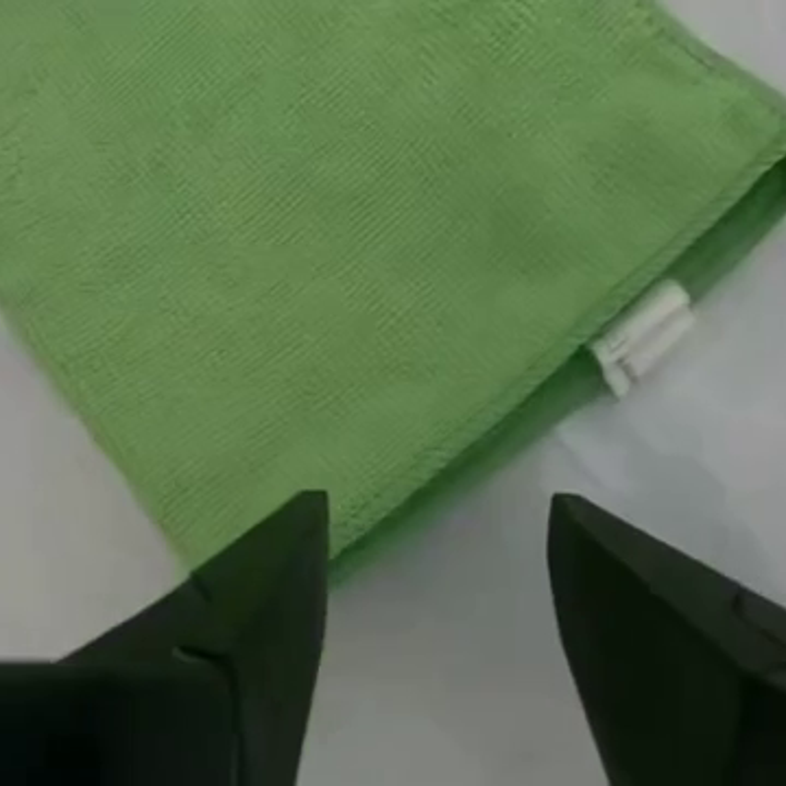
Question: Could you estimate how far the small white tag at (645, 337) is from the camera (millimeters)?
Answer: Approximately 142 millimeters.

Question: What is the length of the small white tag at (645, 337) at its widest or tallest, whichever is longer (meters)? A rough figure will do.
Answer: 0.02 meters, roughly.

